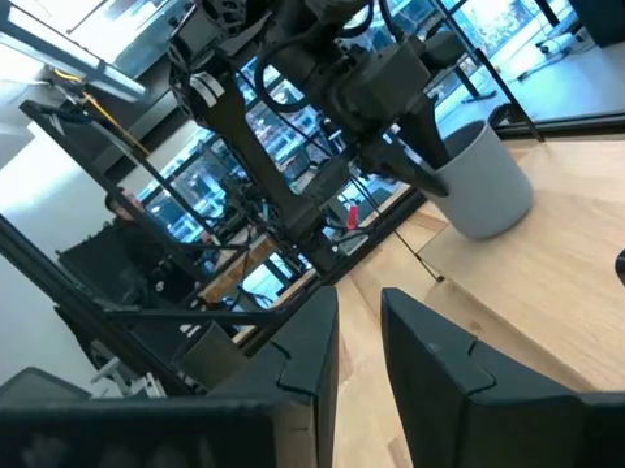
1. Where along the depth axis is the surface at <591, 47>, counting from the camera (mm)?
roughly 3321 mm
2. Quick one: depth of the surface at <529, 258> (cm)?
roughly 33.7 cm
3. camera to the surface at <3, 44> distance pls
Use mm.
roughly 2325 mm
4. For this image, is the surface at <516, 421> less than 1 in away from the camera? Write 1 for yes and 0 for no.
0
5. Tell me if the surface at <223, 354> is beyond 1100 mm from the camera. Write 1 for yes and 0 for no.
0
